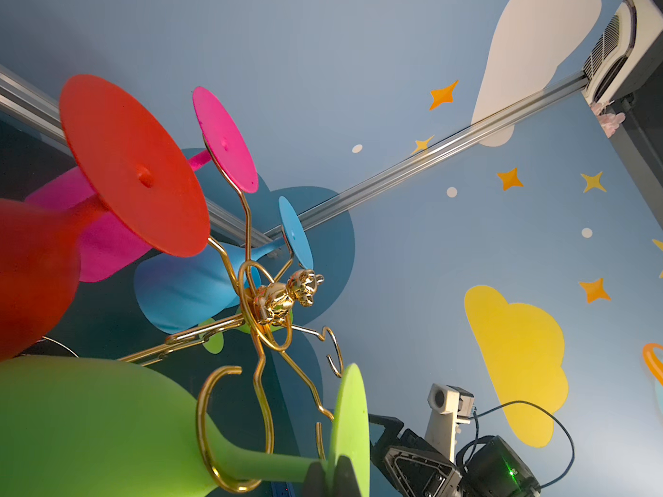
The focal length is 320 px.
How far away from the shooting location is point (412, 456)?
14.31 inches

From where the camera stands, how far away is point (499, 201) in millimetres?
815

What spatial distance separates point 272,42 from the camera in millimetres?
476

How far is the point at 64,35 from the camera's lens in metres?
0.384

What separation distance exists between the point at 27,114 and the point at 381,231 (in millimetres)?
700

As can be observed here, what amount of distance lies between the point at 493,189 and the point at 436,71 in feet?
1.081

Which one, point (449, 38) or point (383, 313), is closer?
point (449, 38)

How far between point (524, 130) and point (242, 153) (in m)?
0.808

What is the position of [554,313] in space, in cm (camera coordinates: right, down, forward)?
(50.8, 14.4, 72.5)

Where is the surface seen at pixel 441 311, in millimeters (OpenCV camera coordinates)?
(274, 155, 792)

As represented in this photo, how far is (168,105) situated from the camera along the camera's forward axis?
1.647ft

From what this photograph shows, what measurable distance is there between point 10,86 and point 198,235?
370 mm

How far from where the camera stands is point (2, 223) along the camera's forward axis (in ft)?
0.477

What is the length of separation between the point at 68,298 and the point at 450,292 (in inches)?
30.37

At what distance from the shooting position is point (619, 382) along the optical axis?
26.07 inches

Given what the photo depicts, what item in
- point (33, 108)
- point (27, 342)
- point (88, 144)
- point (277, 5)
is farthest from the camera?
point (277, 5)

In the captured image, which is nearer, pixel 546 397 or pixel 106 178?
pixel 106 178

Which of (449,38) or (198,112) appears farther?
(449,38)

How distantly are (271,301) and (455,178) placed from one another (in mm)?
758

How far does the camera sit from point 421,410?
29.53 inches

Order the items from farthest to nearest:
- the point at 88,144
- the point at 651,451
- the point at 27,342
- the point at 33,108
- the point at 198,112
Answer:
the point at 651,451
the point at 33,108
the point at 198,112
the point at 27,342
the point at 88,144

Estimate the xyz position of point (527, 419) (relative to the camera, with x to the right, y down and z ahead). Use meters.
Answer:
(0.442, 0.362, 0.688)

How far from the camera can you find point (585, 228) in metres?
0.751
